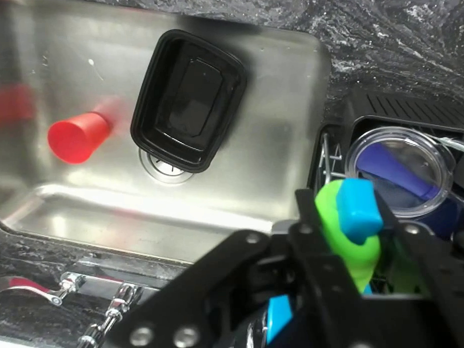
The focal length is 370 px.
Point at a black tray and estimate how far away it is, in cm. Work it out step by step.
Position in the image: (189, 100)
Endpoints: (142, 84), (233, 120)
Size in the image = sqrt((233 - 142)**2 + (120 - 84)**2) = 98 px
Real size ~ 16.0 cm
Depth = focal length * real size / size in the image = 370 * 16.0 / 98 = 60.4 cm
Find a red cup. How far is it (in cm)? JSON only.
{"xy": [79, 137], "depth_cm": 62.4}
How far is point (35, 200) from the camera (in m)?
0.734
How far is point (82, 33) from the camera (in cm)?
61.2
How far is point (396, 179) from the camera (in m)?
0.317
